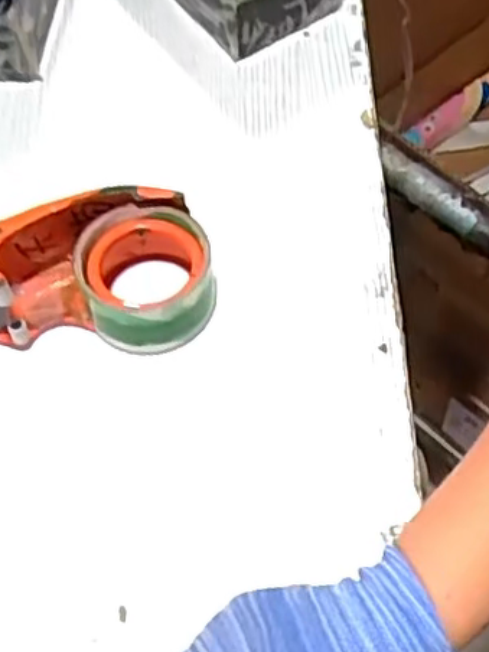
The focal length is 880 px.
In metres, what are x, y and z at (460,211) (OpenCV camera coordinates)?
(0.176, -0.092, 0.723)

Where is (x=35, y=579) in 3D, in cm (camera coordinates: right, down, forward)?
(-13.0, 15.8, 53.6)

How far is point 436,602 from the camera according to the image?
0.35 metres

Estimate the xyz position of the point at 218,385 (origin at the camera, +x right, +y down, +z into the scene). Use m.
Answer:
(-0.017, 0.039, 0.562)

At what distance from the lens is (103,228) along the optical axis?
1.805 feet

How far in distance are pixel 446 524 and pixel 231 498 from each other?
20.1cm

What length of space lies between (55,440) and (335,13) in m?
0.40

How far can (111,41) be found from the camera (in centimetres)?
69.5

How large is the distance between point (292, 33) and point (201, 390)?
0.30 meters

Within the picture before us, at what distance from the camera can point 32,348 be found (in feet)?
1.84

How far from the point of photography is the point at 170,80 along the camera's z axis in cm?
66.3

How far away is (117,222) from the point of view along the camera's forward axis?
21.64 inches

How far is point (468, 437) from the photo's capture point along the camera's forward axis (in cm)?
108.1

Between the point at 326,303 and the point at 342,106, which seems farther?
the point at 342,106

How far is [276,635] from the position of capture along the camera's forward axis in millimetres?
342

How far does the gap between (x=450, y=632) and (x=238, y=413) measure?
0.24 m

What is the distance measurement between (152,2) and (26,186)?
20.2cm

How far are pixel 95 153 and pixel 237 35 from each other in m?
0.14

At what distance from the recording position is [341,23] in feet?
2.31
